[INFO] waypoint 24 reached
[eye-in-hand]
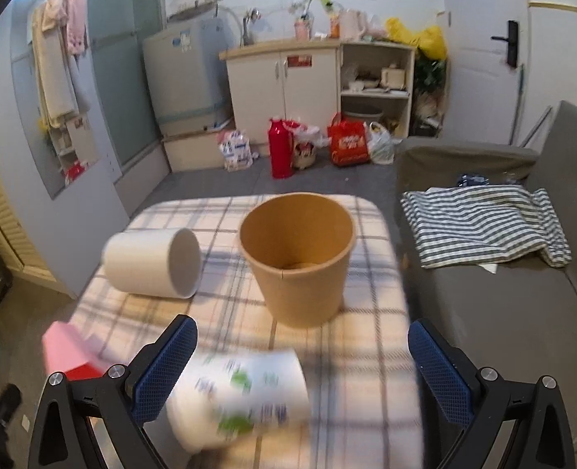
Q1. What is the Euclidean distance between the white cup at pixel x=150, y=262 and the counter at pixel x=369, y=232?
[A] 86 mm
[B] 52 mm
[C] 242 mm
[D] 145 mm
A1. [C] 242 mm

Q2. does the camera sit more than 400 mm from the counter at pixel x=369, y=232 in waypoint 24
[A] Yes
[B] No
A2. [B] No

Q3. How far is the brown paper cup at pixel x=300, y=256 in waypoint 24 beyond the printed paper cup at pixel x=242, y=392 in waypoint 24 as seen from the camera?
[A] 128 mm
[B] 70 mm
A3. [A] 128 mm

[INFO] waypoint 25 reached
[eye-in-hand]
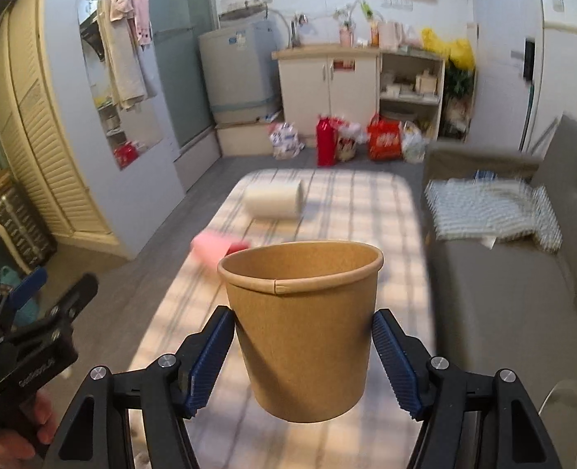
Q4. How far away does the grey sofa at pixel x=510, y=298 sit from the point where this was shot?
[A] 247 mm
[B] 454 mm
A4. [B] 454 mm

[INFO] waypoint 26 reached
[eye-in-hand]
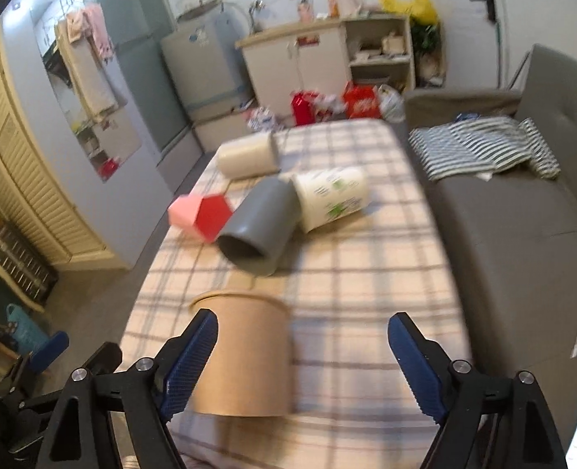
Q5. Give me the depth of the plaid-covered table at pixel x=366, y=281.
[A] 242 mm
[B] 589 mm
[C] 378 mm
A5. [A] 242 mm

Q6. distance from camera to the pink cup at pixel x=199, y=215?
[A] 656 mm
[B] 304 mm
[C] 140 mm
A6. [B] 304 mm

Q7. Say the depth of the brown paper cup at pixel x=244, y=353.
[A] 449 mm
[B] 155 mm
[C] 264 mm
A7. [B] 155 mm

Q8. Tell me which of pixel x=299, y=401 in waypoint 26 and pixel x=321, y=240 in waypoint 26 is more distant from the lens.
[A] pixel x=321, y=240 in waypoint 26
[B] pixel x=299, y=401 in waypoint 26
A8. [A] pixel x=321, y=240 in waypoint 26

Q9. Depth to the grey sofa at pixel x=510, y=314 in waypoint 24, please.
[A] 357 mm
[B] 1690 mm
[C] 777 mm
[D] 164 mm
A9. [A] 357 mm

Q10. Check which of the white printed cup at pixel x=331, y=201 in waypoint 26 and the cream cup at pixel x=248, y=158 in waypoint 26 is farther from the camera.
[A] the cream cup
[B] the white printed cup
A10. [A] the cream cup

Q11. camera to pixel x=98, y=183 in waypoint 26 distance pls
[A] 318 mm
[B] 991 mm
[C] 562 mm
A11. [B] 991 mm

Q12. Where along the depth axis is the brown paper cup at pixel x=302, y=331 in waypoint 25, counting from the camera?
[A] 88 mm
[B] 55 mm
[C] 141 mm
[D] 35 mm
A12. [A] 88 mm

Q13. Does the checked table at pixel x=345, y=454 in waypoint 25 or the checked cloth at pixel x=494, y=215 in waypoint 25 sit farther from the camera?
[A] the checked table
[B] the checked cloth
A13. [B] the checked cloth

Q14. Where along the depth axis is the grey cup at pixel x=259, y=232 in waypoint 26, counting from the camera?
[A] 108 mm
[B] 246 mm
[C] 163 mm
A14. [B] 246 mm

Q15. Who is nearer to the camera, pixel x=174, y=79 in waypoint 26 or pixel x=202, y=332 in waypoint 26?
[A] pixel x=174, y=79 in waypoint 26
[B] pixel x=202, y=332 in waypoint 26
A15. [B] pixel x=202, y=332 in waypoint 26

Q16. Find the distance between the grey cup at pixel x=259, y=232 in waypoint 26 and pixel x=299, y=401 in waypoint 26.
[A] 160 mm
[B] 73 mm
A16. [A] 160 mm

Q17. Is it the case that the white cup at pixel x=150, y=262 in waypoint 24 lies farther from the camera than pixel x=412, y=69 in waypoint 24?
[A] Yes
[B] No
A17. [B] No

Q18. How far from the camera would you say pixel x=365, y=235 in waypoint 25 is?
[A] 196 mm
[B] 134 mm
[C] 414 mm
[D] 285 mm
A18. [C] 414 mm

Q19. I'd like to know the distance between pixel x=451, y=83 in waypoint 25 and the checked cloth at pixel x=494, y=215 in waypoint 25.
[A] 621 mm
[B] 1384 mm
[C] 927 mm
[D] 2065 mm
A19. [B] 1384 mm

